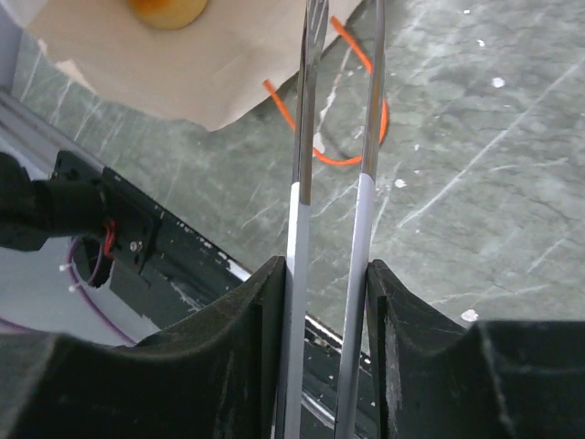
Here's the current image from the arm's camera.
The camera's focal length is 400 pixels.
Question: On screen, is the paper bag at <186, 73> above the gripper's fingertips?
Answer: yes

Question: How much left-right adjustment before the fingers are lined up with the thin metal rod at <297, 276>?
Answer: left 9 millimetres

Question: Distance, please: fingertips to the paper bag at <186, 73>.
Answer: 262 millimetres

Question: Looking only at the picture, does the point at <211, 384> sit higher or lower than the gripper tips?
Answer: lower

